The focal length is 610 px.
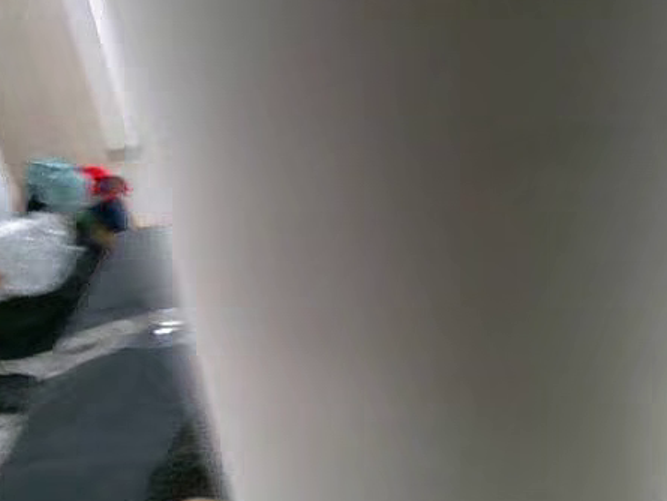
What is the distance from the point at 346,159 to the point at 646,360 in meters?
0.034

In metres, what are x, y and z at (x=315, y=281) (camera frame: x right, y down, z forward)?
(-0.002, 0.003, 0.054)

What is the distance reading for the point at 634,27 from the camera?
46 millimetres

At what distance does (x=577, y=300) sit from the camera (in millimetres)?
52

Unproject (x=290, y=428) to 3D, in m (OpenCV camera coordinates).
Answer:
(-0.004, 0.018, 0.062)

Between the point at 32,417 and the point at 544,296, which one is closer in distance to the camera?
the point at 544,296

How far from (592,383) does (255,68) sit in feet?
0.134

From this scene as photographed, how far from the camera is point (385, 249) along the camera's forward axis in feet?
0.167

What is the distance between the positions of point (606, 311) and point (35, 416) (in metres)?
0.385

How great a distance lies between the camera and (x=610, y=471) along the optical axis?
6.0 centimetres

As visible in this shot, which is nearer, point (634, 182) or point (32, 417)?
point (634, 182)

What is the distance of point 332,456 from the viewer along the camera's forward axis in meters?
0.061

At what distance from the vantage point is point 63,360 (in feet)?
1.370

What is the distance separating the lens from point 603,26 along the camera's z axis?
0.046 meters

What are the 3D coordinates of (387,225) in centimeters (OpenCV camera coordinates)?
(0.4, -0.2, 5.0)

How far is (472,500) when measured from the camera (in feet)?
0.194

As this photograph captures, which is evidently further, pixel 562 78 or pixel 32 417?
pixel 32 417

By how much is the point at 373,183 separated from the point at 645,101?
0.022 m

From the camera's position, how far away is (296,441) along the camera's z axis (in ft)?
0.205

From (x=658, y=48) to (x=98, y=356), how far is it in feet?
1.385
